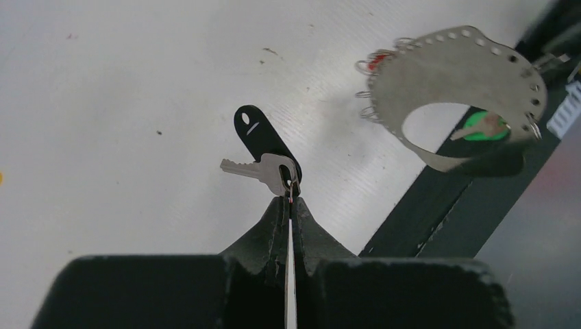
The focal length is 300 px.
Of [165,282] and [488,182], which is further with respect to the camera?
[488,182]

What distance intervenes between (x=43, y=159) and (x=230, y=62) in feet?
0.770

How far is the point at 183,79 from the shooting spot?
33.7 cm

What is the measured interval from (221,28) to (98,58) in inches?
5.54

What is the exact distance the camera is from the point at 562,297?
1.299 feet

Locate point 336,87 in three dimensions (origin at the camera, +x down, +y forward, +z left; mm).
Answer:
(-93, 354, -50)

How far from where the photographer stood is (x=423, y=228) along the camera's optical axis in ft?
1.222

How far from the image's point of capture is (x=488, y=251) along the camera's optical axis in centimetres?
38.3

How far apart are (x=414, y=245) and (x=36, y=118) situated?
18.25 inches

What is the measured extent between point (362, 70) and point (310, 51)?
0.066 m

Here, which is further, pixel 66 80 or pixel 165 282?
pixel 66 80

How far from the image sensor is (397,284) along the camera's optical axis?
32 millimetres

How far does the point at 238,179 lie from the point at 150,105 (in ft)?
0.423

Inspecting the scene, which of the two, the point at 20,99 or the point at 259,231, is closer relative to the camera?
the point at 259,231

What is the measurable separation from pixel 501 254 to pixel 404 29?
12.35 inches

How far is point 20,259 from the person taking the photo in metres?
0.330

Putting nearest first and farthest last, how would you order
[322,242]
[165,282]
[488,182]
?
[165,282]
[322,242]
[488,182]

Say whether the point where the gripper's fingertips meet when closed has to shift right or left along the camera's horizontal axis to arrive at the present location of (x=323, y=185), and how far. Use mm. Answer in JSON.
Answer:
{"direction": "right", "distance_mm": 35}

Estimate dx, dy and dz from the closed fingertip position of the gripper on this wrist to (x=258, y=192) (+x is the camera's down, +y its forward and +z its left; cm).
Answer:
(1.3, 20.3, 4.1)

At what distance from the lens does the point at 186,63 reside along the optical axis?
337mm

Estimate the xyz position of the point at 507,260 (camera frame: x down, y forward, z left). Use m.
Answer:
(0.123, 0.386, -0.279)

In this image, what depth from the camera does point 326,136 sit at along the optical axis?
35.5 cm

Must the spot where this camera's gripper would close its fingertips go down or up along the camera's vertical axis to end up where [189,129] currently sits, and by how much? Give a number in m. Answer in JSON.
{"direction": "up", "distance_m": 0.060}

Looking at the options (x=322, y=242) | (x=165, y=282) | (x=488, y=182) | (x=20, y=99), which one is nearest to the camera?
(x=165, y=282)

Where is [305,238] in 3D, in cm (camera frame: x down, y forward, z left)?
(2.2, 9.0, -0.3)

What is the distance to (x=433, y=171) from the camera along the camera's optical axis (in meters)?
0.370

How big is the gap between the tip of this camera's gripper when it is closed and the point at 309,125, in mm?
215
